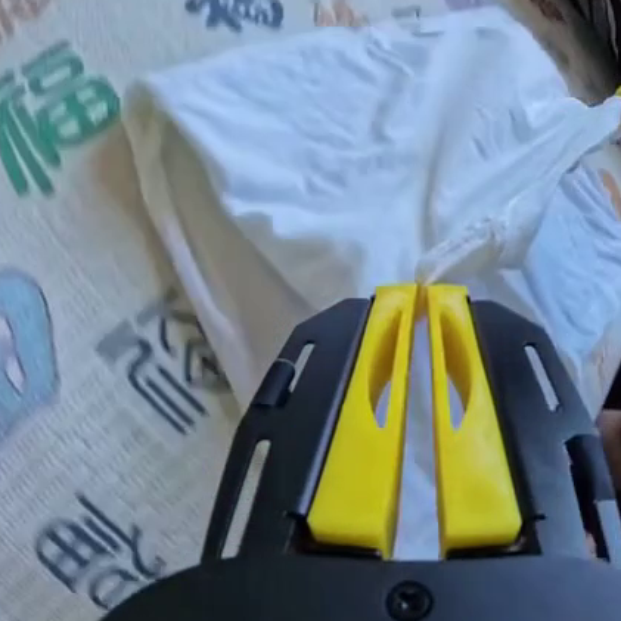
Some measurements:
Work out which of pixel [578, 226] and pixel [512, 496] is closer to the camera. -> Pixel [512, 496]
Distance of pixel [201, 195] from the lens? -> 9.8 inches
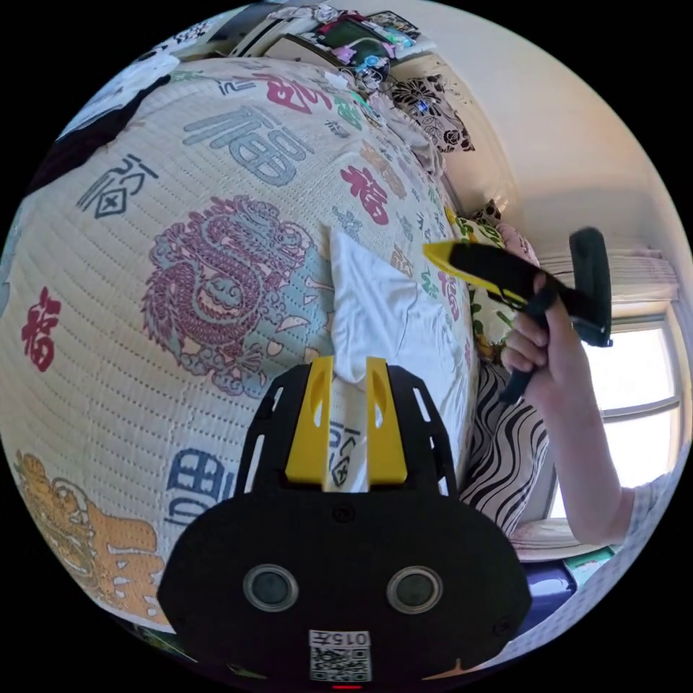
Work out which of pixel [481, 441] and pixel [247, 272] is closer to the camera. -> Pixel [247, 272]
Distance of pixel [272, 245] from the lens? -> 6.3 inches
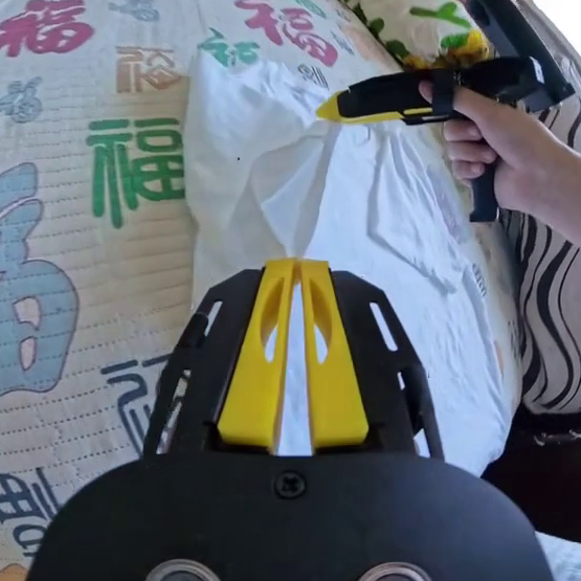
Work out which of pixel [69, 71] and pixel [436, 349] is closer to the camera. -> Pixel [69, 71]
Distance of pixel [209, 204] from the lens? -> 8.6 inches
